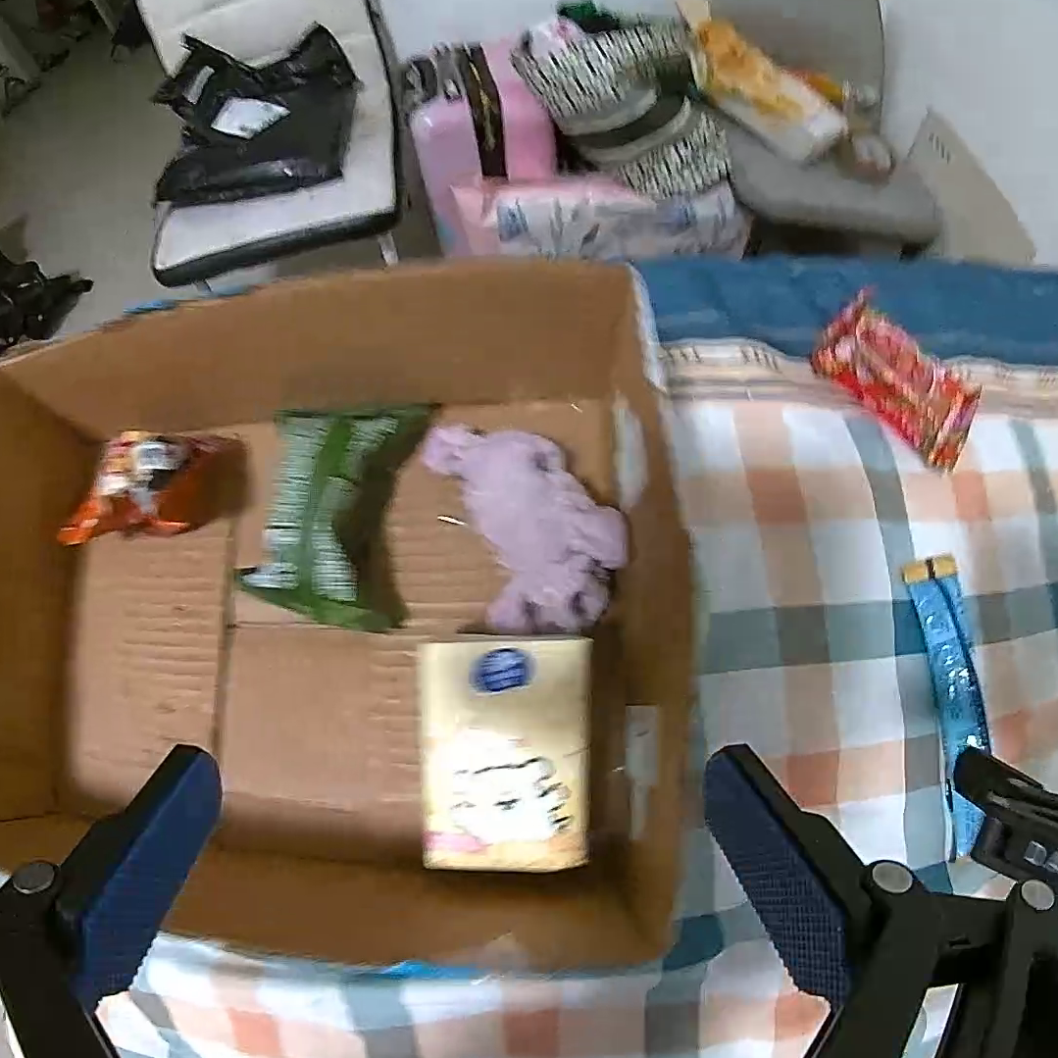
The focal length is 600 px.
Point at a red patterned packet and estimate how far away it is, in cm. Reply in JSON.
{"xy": [870, 356], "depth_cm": 27.4}
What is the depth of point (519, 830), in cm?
21.2
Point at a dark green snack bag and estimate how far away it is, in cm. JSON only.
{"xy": [325, 568], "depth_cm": 25.5}
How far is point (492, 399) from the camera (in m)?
0.305
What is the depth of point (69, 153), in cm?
172.8
